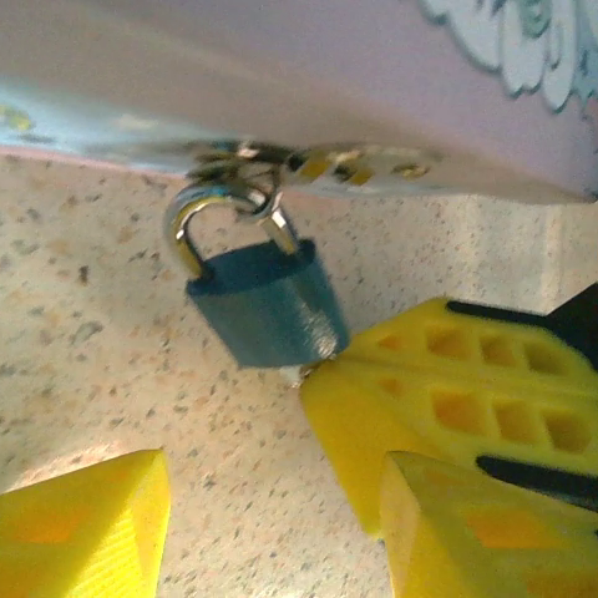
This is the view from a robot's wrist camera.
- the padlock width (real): 2 cm.
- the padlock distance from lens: 8 cm.
